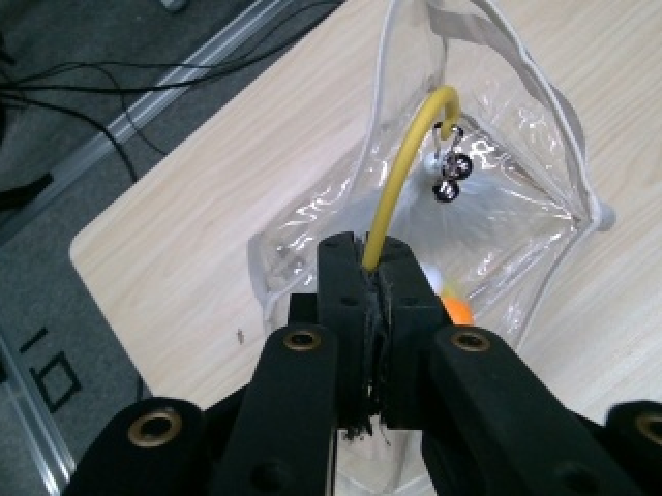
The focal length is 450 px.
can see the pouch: 1.
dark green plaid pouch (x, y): No dark green plaid pouch in view.
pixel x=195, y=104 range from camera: 127.6 centimeters.
